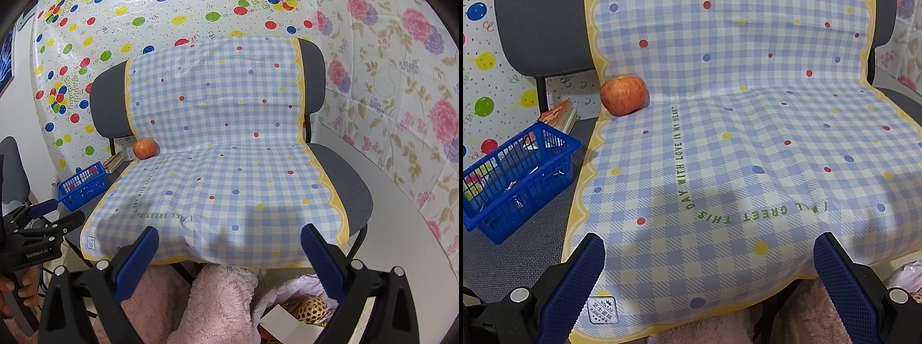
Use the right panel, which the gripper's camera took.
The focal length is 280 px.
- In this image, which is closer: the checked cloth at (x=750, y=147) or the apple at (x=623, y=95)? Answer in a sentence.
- Looking at the checked cloth at (x=750, y=147) and the apple at (x=623, y=95), the camera sits closer to the checked cloth.
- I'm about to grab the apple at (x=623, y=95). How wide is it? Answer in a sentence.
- The width of the apple at (x=623, y=95) is 8.1 cm.
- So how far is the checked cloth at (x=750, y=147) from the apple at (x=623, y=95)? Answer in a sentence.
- The direct distance between the checked cloth at (x=750, y=147) and the apple at (x=623, y=95) works out to 22.6 cm.
